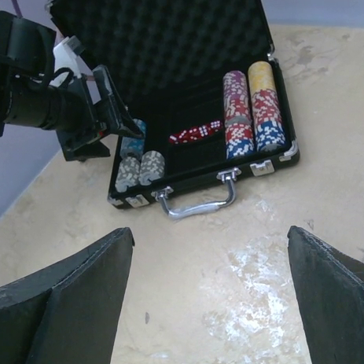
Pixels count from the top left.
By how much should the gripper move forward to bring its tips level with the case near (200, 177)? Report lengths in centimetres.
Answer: 26.3 centimetres
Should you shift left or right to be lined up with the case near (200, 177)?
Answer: left
